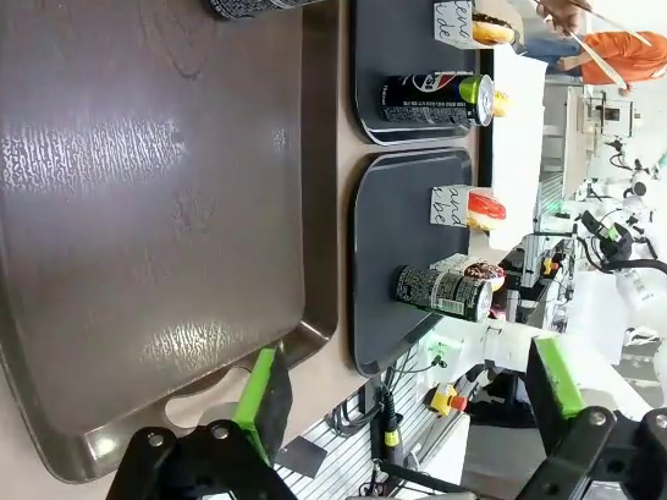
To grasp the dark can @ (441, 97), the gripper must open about 2.1 inches.
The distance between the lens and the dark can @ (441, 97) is 16.7 inches.
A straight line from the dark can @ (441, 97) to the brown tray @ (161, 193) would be 10.9 inches long.
